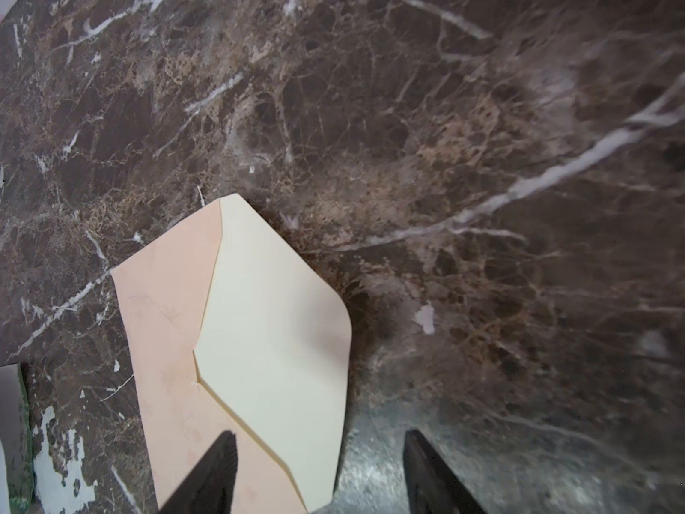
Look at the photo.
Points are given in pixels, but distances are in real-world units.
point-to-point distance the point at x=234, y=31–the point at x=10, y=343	34.4 centimetres
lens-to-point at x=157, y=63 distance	18.5 centimetres
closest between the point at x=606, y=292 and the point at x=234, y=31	the point at x=606, y=292
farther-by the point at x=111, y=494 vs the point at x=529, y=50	8.3 centimetres
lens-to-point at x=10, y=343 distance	25.4 centimetres
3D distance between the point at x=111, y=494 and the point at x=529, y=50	34.5 centimetres
